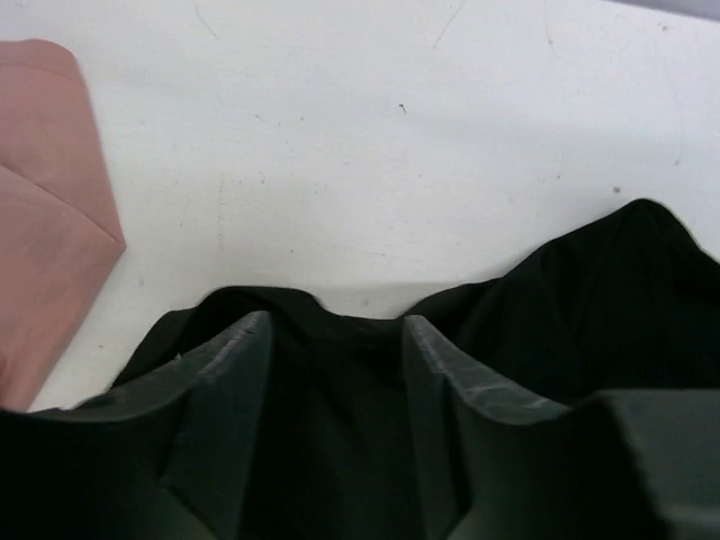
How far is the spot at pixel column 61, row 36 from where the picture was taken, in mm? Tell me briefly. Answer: Around 366 mm.
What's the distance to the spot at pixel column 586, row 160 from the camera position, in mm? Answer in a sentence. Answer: Its depth is about 398 mm.
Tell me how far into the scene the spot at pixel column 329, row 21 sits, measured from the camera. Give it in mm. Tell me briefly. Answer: Roughly 403 mm from the viewpoint.
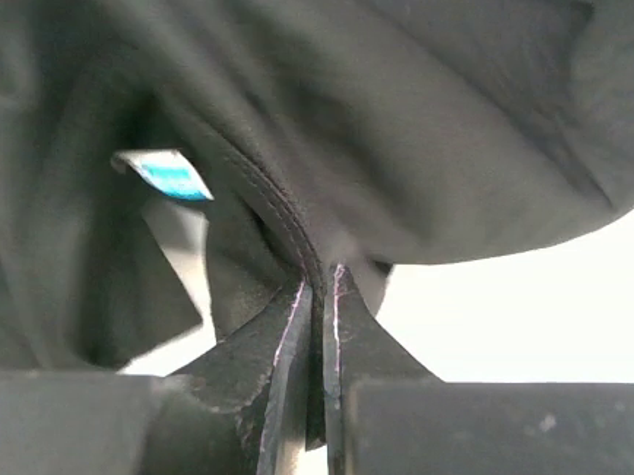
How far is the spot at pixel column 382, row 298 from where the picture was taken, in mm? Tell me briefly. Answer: Around 264 mm.
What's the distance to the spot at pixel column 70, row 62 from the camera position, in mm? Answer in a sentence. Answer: Its depth is about 197 mm.
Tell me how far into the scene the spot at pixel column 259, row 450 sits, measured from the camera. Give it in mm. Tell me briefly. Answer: Roughly 55 mm from the viewpoint.
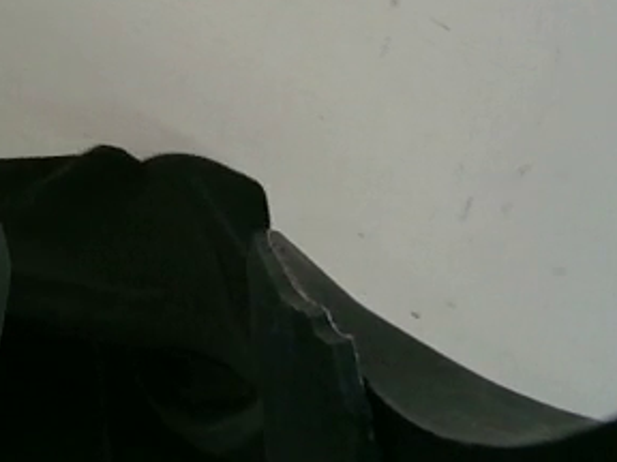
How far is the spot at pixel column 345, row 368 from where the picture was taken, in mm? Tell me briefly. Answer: Around 89 mm.
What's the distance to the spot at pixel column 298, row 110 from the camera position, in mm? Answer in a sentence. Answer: Its depth is about 476 mm.
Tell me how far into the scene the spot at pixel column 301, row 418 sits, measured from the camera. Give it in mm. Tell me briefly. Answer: Roughly 104 mm from the viewpoint.
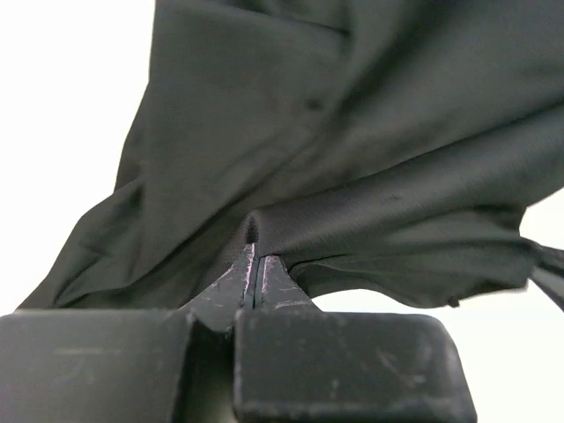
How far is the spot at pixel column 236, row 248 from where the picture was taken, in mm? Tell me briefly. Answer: Around 188 mm.
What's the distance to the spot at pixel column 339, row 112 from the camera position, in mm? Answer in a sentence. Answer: Its depth is about 191 mm.
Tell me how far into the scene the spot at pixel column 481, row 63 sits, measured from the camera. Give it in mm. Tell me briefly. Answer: Roughly 185 mm from the viewpoint.
